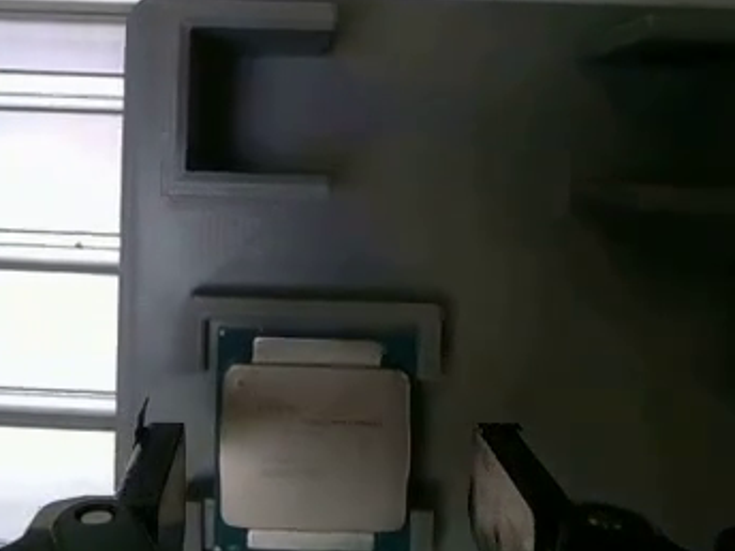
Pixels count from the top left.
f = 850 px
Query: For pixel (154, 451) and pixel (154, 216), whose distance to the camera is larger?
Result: Pixel (154, 216)
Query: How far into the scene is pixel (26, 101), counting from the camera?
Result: 19.7 cm
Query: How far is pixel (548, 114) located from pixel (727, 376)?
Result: 7.7 cm
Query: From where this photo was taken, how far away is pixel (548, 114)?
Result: 20.4 cm
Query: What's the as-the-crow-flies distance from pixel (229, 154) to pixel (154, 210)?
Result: 2.2 cm
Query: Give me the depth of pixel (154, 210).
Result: 19.6 cm
